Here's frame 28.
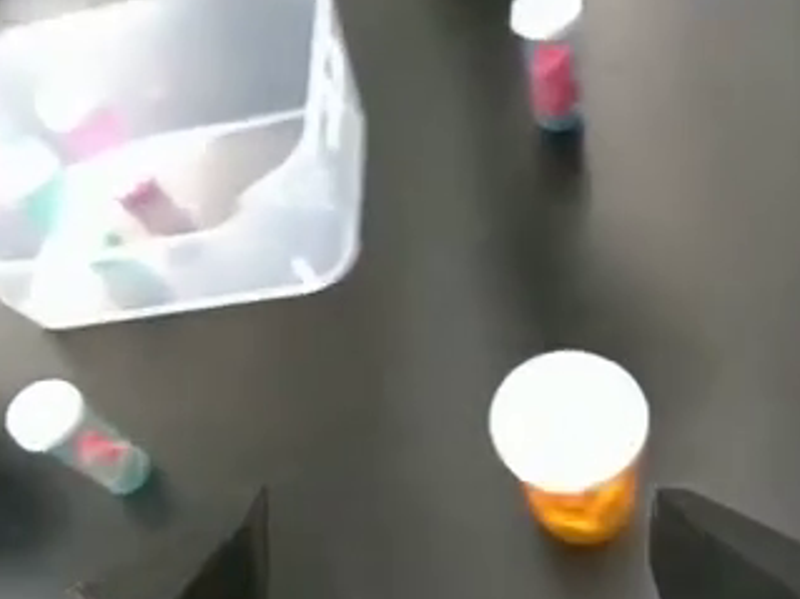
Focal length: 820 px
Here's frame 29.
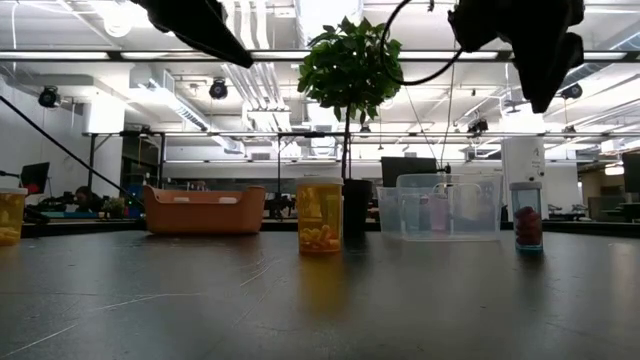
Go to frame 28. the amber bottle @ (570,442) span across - 0.044 meters
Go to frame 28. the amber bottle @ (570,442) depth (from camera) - 0.241 meters
